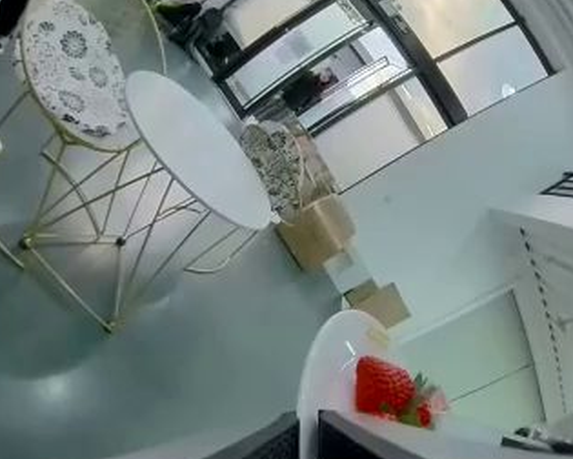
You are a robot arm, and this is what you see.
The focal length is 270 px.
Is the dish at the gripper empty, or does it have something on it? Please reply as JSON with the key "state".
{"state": "has something on it"}
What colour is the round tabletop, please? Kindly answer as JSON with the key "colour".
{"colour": "white"}
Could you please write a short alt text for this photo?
A tilted view of a room with a round table, patterned chairs and cardboard boxes, with fruit on a white dish held by a gripper in the foreground.
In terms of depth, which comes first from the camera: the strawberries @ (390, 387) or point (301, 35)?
strawberries @ (390, 387)
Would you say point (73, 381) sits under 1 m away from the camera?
yes
